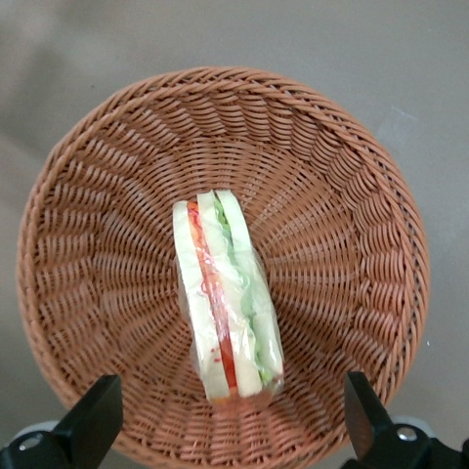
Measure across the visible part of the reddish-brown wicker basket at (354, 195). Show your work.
Physical span ≈ 29.1 cm
Opposite edges: (18, 268), (428, 268)
Apparent span = 428 − 18 = 410 px
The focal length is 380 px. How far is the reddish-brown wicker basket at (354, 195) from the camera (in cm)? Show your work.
Distance = focal length × physical span ÷ apparent span = 380 × 29.1 ÷ 410 = 27.0 cm
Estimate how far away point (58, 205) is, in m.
0.281
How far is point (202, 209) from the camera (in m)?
0.266
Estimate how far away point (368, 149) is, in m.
0.251
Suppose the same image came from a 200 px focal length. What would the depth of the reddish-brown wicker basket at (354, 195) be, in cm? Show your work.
Distance = focal length × physical span ÷ apparent span = 200 × 29.1 ÷ 410 = 14.2 cm
